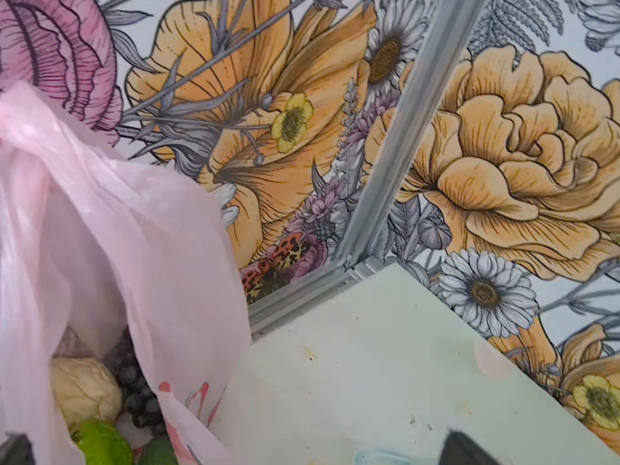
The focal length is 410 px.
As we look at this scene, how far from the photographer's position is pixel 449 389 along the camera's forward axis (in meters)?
0.567

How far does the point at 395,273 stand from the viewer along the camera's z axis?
701 mm

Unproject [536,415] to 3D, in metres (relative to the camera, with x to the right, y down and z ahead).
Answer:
(0.279, 0.216, 0.579)

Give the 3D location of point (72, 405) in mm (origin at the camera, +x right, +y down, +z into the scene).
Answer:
(-227, 155, 362)

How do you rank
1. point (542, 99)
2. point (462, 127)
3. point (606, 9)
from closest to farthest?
point (606, 9), point (542, 99), point (462, 127)

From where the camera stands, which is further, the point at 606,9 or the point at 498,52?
the point at 498,52

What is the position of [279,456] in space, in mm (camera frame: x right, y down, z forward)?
(-35, 221, 437)

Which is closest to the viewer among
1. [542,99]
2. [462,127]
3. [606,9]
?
[606,9]

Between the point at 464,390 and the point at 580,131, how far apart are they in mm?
317

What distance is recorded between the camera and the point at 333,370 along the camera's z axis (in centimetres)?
53.6

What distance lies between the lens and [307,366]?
0.529 m

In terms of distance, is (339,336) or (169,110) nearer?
(169,110)

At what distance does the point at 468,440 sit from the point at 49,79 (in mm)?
276

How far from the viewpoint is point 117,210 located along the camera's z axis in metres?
0.122

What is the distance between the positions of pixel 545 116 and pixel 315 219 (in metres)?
0.287

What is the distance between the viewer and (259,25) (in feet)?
1.090

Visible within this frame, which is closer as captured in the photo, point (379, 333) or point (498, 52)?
point (498, 52)

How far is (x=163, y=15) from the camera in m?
0.268

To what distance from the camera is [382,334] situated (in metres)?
0.601

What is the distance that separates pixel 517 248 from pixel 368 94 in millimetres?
267

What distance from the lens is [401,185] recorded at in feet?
2.151

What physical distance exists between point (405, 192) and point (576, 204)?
207mm

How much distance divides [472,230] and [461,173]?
76 mm
